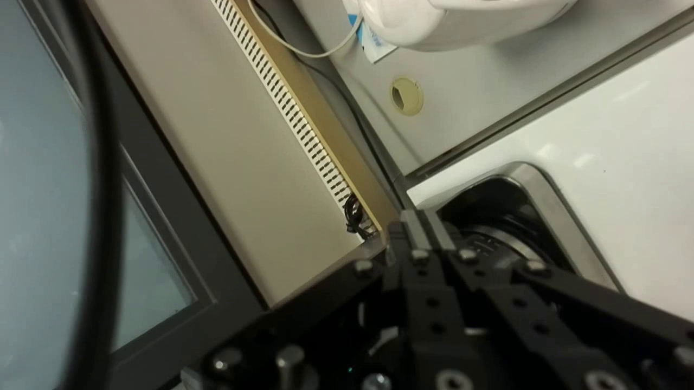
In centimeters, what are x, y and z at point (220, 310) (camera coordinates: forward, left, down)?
(61.8, 19.7, 17.6)

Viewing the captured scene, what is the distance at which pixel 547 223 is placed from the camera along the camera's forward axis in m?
0.36

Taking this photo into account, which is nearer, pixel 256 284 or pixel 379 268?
pixel 379 268

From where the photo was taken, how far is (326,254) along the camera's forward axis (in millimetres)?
723

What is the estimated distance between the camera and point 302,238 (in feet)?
2.35

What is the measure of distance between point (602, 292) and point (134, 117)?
2.327ft

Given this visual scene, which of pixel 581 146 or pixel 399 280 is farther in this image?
pixel 581 146

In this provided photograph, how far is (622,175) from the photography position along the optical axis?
346mm

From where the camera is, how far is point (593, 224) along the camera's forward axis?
1.233ft

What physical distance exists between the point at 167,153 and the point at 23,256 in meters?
0.25

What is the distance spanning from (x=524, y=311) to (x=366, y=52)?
0.76 metres

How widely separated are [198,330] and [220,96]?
1.352 ft

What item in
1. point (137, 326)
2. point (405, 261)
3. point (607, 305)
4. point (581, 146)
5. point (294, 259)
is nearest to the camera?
point (607, 305)

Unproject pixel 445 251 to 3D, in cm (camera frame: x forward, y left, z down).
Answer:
(13.5, -3.3, 1.9)

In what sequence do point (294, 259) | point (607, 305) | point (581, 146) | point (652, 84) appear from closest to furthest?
point (607, 305)
point (652, 84)
point (581, 146)
point (294, 259)

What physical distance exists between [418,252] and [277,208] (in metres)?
0.60

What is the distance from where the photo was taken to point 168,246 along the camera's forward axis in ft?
2.06

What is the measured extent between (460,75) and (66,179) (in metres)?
0.65

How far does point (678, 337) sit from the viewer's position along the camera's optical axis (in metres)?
0.09

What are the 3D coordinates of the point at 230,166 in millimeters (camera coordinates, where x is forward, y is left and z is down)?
(700, 208, -54)

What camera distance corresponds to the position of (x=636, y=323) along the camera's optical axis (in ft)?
0.32

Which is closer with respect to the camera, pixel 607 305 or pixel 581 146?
pixel 607 305

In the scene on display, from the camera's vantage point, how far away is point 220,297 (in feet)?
2.05
